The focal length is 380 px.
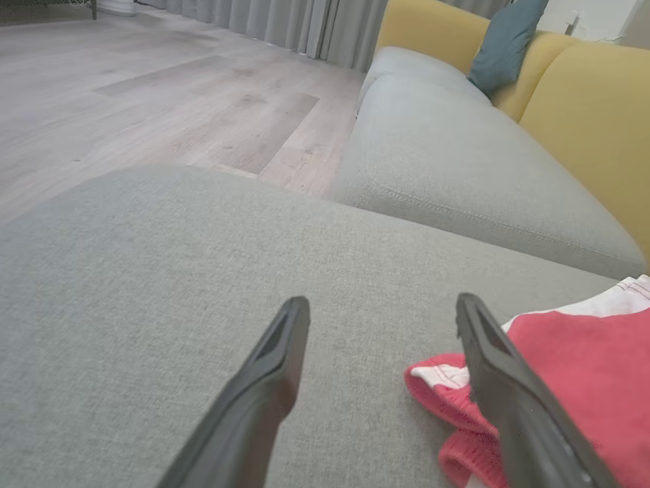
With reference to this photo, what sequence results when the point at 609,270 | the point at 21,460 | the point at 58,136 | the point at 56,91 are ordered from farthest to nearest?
the point at 56,91
the point at 58,136
the point at 609,270
the point at 21,460

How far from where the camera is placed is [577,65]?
1.12 meters

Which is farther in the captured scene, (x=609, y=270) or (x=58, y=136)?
(x=58, y=136)

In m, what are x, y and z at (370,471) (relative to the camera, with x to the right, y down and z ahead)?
(0.021, 0.107, 0.167)

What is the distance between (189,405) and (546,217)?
59.5 cm

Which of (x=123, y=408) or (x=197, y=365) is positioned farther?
(x=197, y=365)

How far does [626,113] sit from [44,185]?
54.85 inches

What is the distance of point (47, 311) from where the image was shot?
0.733ft

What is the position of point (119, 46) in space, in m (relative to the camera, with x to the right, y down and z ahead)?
(-1.062, -1.028, 2.176)

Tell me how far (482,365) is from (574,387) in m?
0.18

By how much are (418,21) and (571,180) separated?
7.047ft

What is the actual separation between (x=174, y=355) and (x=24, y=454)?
0.07m

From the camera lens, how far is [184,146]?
1.33 metres

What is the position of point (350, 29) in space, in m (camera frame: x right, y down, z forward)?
(0.224, -1.834, 3.353)

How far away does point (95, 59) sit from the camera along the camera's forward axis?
1889 millimetres

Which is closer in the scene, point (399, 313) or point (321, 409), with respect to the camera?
point (321, 409)

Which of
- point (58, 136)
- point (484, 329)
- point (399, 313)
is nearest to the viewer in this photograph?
point (484, 329)

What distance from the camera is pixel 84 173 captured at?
1048 mm

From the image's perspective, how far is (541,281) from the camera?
1.133 ft

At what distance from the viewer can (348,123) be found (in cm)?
203.8

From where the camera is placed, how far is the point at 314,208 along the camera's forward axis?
0.40 meters

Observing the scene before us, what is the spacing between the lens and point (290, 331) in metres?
0.09

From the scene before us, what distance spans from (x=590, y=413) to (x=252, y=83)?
2310mm
